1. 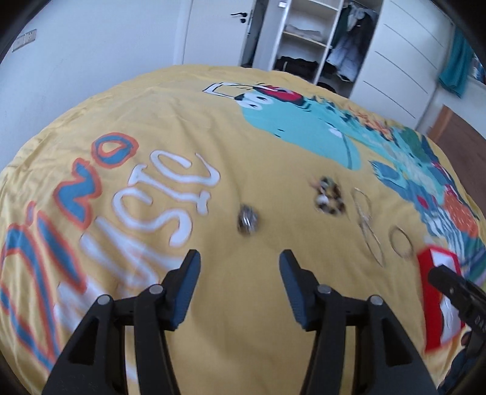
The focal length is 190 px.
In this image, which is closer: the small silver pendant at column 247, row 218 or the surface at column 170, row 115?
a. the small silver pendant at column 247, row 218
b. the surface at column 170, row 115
a
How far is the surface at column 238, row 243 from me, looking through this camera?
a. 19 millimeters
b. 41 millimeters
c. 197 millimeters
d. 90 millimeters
c
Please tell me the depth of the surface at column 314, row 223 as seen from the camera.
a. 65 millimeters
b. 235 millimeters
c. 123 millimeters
b
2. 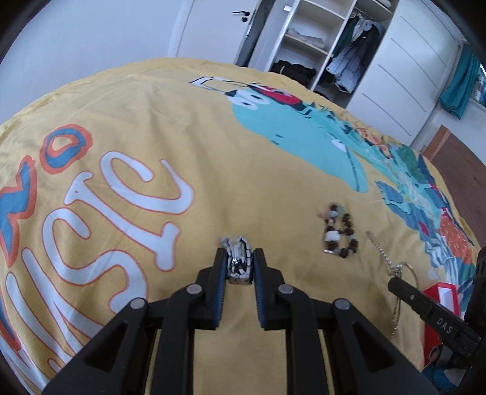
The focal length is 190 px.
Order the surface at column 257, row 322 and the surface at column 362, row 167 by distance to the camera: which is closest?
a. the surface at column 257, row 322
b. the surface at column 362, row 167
a
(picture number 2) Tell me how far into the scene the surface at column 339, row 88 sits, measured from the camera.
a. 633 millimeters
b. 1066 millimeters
b
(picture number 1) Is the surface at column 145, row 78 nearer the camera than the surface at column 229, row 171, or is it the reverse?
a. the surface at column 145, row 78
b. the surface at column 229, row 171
b
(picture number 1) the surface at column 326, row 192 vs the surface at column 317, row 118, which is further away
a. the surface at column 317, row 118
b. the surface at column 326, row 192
a
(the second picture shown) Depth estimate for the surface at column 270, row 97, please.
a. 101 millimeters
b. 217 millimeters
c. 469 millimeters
c
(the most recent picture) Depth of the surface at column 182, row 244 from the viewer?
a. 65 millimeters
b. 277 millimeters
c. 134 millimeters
c
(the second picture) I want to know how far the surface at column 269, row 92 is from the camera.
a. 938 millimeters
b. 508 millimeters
b
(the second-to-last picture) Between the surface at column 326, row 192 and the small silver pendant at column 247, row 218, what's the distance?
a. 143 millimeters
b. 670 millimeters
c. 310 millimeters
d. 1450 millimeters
a
